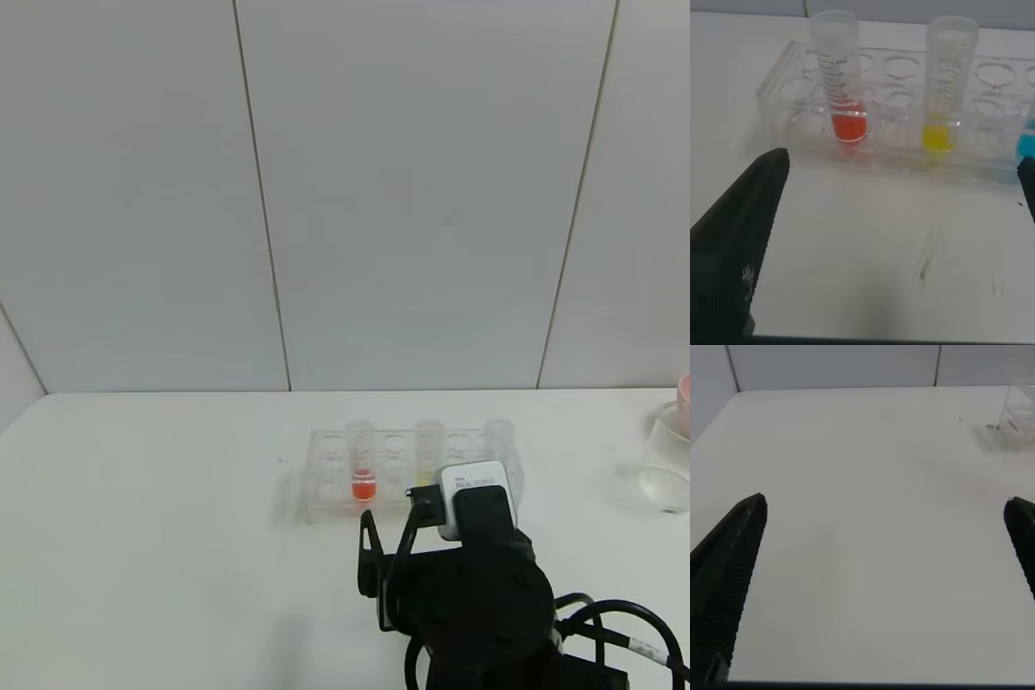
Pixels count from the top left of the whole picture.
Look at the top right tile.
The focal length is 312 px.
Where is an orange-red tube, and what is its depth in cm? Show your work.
Location: (841, 81)
Endpoints: (822, 79), (860, 75)
Apparent span = sqrt((860 - 822)^2 + (79 - 75)^2) = 38 px
True span ≈ 2.6 cm
Distance = focal length * true span / apparent span = 312 * 2.6 / 38 = 21.3 cm
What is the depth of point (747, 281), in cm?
8.5
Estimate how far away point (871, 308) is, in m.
0.209
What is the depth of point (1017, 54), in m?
0.372
